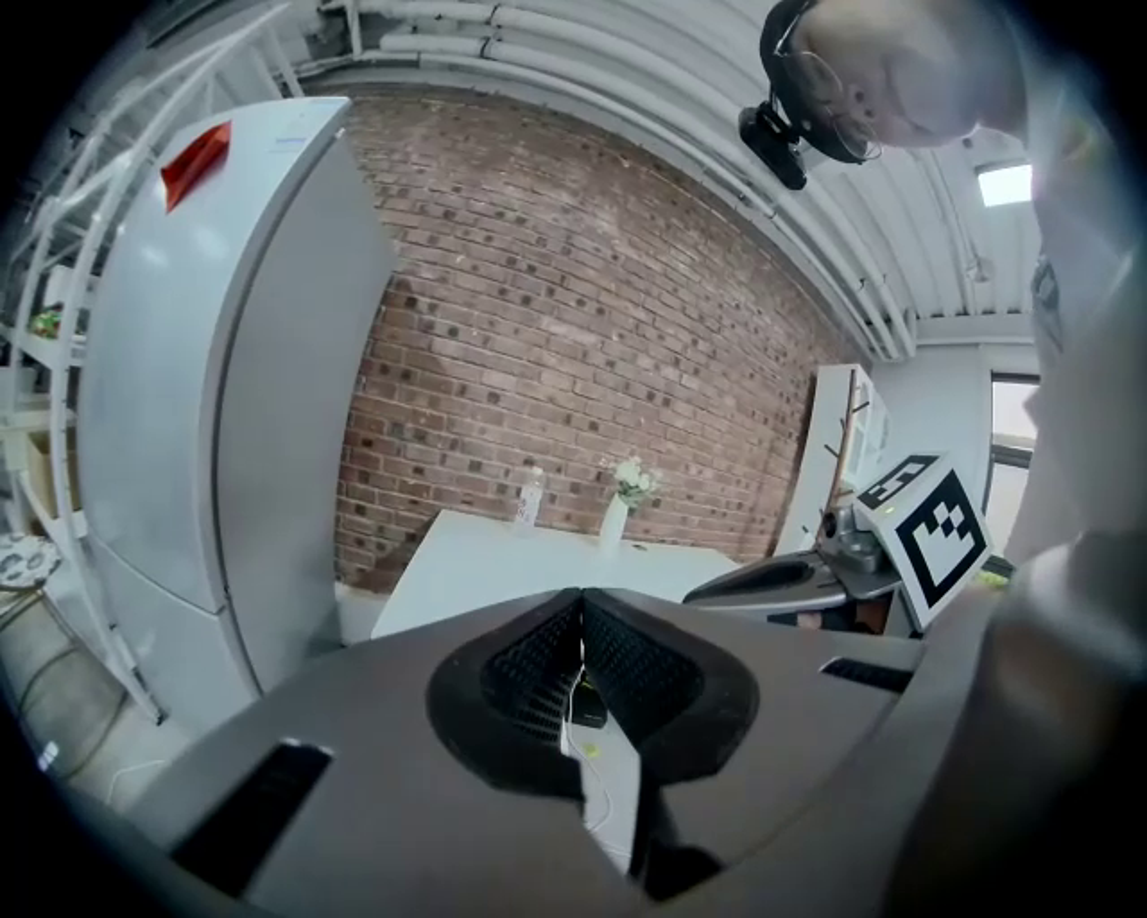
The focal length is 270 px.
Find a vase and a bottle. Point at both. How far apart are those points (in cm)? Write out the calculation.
Vase: at (615, 517), depth ≈ 87.0 cm
Bottle: at (534, 479), depth ≈ 80.9 cm
Gap in the image plane ≈ 28.3 cm
Depth gap = 87.0 - 80.9 = 6.1 cm
Total distance = √(gap in the image plane² + depth gap²) = √(28.3² + 6.1²) = 28.9 cm
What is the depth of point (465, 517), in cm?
84.1
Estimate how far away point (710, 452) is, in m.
1.16
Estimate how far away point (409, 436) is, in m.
0.78
